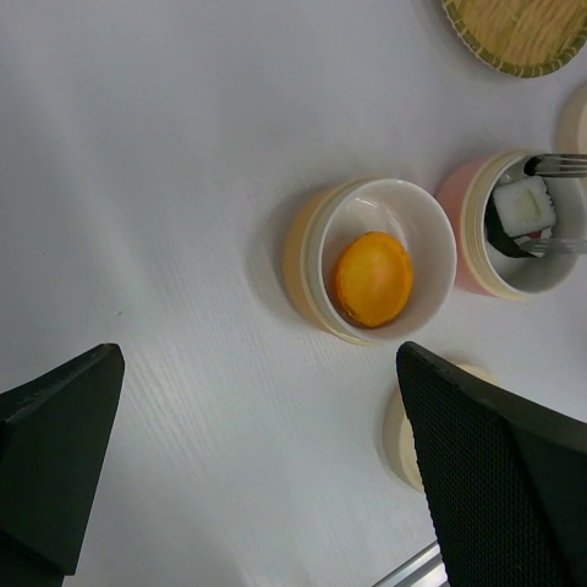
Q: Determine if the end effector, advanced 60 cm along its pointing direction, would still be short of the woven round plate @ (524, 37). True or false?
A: false
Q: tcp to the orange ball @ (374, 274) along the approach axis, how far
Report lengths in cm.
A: 14.2 cm
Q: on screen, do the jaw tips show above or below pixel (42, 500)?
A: above
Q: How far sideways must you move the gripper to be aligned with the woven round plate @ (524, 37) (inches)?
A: right 8.7 in
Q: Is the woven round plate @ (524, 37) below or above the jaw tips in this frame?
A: above
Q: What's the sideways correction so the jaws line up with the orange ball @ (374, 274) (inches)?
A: right 3.2 in
